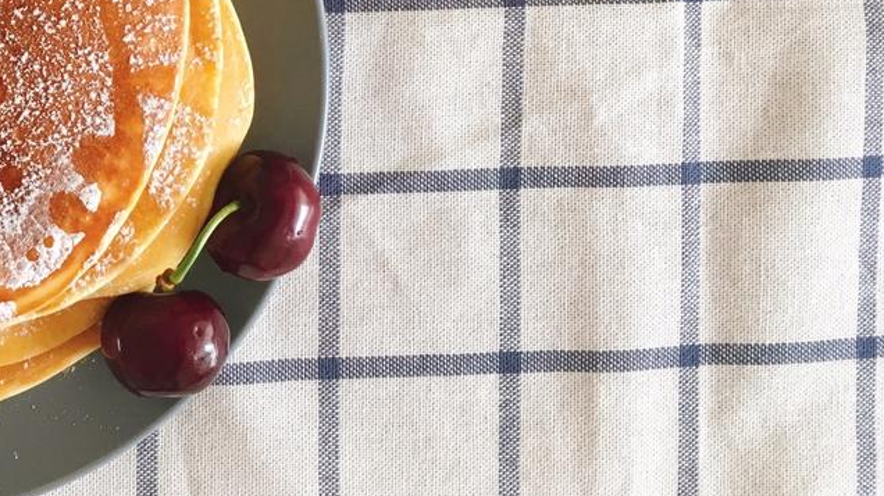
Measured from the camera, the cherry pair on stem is 458 millimetres away.
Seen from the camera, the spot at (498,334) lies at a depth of 507 millimetres.
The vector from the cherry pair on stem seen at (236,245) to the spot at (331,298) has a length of 55 millimetres.
